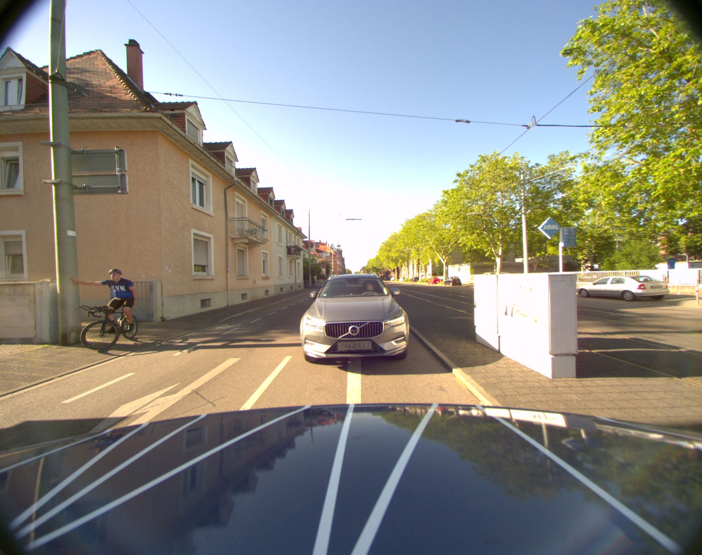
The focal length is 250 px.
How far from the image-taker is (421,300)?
1570 cm

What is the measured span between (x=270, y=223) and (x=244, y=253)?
578 cm

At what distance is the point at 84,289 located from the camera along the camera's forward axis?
6081 millimetres

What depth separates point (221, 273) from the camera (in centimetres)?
1351

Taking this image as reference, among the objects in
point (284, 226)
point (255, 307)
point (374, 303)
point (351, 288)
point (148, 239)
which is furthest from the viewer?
point (284, 226)

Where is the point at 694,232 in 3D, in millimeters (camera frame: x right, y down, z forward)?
(55958, -7790, 40338)

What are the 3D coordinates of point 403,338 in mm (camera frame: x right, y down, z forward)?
(809, 921, 3917)

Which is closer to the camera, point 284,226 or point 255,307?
point 255,307

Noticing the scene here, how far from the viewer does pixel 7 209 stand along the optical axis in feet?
30.1

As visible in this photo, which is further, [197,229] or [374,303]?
[197,229]

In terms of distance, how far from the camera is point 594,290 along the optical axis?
15687mm

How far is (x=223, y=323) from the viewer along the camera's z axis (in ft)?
32.3

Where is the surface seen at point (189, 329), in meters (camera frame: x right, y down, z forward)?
(-5.81, 1.74, 8.79)

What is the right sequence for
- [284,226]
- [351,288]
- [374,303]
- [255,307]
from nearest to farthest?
[374,303] → [351,288] → [255,307] → [284,226]

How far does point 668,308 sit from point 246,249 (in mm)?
22464

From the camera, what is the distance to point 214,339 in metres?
7.41

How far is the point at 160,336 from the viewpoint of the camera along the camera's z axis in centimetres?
767

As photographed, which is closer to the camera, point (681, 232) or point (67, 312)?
point (67, 312)

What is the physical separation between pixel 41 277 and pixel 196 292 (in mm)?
5007

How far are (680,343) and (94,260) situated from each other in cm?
1722

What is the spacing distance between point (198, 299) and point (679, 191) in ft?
82.9

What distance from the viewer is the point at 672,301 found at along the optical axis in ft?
42.8

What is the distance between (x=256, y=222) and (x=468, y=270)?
38.4 meters
